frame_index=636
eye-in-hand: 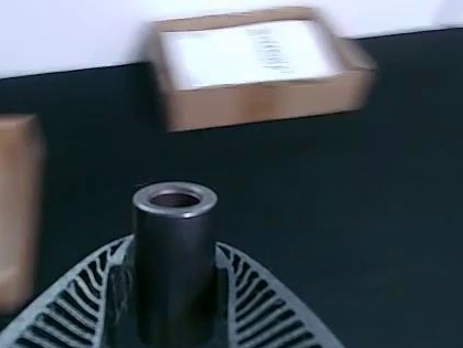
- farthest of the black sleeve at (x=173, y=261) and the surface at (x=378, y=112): The surface at (x=378, y=112)
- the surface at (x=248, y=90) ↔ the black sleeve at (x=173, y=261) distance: 35.5 cm
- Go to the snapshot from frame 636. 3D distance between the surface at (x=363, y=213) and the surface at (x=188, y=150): 16.1 cm
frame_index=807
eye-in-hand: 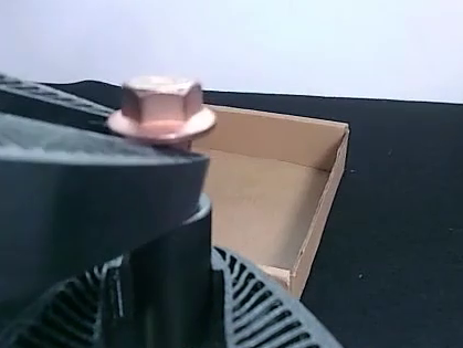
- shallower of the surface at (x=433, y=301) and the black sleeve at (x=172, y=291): The black sleeve at (x=172, y=291)
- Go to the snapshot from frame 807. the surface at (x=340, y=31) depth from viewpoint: 45.2 cm
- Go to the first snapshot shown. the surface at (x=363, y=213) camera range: 43.0 cm
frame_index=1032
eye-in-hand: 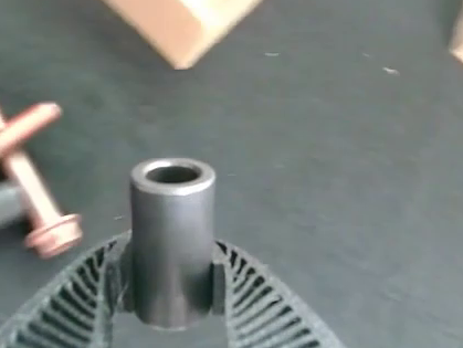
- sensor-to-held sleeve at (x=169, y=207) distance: 10.7 cm
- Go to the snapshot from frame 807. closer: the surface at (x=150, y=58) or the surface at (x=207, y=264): The surface at (x=207, y=264)
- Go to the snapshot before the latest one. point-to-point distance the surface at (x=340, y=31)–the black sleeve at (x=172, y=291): 38.5 cm
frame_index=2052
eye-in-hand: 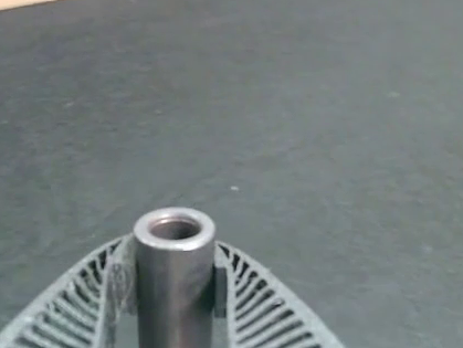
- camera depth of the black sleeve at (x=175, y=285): 11.7 cm
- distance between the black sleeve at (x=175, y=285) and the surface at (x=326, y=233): 14.5 cm
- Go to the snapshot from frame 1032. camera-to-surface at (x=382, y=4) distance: 38.0 cm
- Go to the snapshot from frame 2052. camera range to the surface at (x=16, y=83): 28.4 cm
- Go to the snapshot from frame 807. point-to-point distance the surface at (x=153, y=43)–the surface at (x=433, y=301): 34.0 cm
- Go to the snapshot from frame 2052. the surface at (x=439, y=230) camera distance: 26.0 cm
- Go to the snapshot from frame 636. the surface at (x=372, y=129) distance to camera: 49.2 cm
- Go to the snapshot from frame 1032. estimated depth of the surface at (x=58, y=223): 20.5 cm
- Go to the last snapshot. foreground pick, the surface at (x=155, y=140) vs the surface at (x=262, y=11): The surface at (x=155, y=140)
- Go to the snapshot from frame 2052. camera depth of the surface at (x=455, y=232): 26.1 cm
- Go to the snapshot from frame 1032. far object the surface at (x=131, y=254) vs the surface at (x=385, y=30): The surface at (x=385, y=30)
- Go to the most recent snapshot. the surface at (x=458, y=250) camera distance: 25.4 cm
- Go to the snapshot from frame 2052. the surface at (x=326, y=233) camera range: 24.9 cm
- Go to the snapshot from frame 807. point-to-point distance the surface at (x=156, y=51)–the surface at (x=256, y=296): 42.6 cm
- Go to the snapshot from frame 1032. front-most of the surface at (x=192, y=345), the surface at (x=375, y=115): The surface at (x=192, y=345)
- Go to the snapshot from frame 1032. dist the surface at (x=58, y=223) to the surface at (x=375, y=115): 21.5 cm
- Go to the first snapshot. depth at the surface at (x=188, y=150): 45.6 cm
